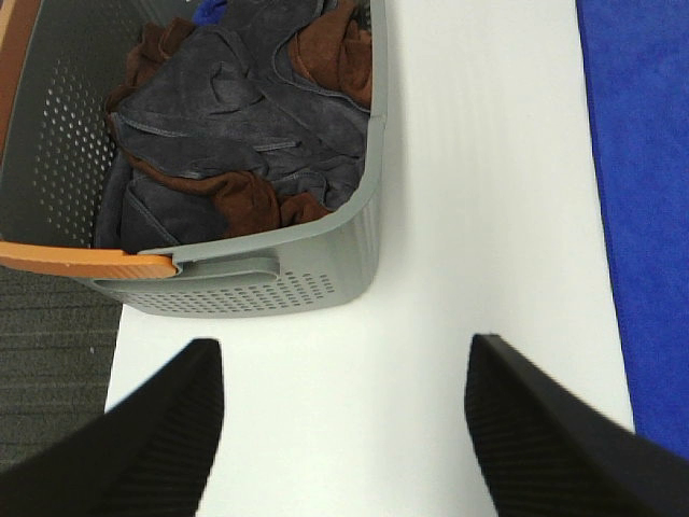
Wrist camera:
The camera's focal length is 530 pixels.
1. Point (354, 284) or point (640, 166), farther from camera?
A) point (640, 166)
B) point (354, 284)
A) point (640, 166)
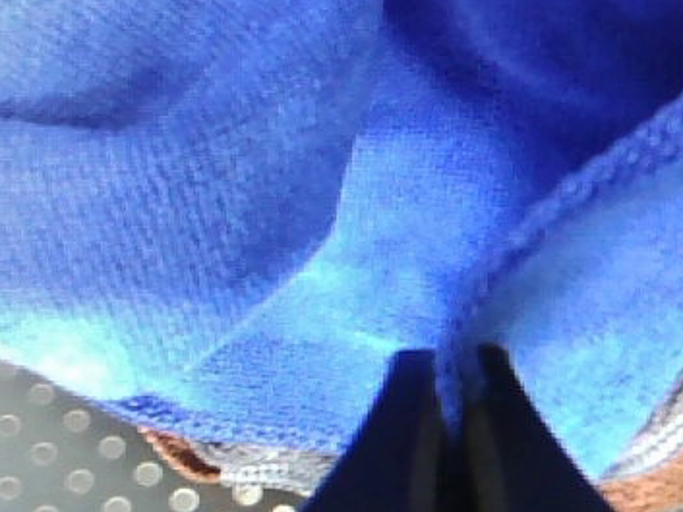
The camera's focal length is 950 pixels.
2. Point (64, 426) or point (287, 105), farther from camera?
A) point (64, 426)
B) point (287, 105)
A) point (64, 426)
